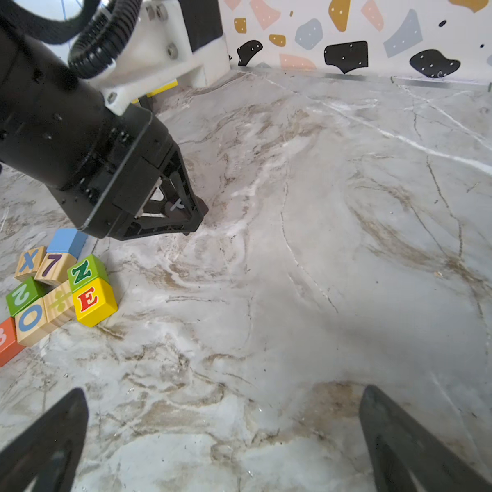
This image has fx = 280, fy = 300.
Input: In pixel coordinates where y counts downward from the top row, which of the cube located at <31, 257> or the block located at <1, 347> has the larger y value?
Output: the block
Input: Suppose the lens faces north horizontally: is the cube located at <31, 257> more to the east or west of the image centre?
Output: west
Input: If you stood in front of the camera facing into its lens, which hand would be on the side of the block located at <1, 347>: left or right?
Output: right
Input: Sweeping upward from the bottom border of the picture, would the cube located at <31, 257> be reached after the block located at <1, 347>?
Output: yes
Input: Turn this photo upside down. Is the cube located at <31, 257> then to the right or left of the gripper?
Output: right
